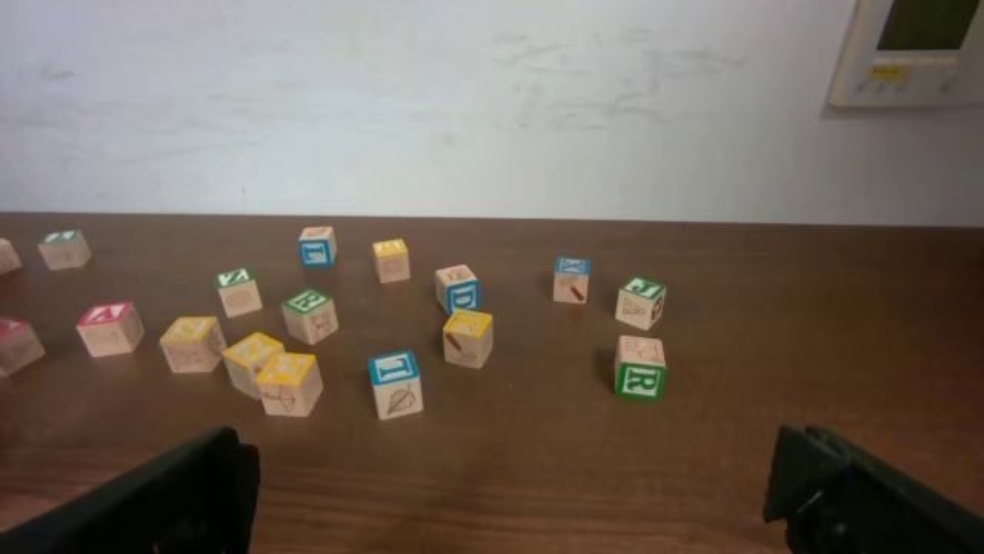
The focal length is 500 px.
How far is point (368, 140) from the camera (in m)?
0.595
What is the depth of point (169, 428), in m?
0.329
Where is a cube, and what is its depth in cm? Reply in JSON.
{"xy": [394, 371], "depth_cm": 33.0}
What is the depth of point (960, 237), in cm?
57.1
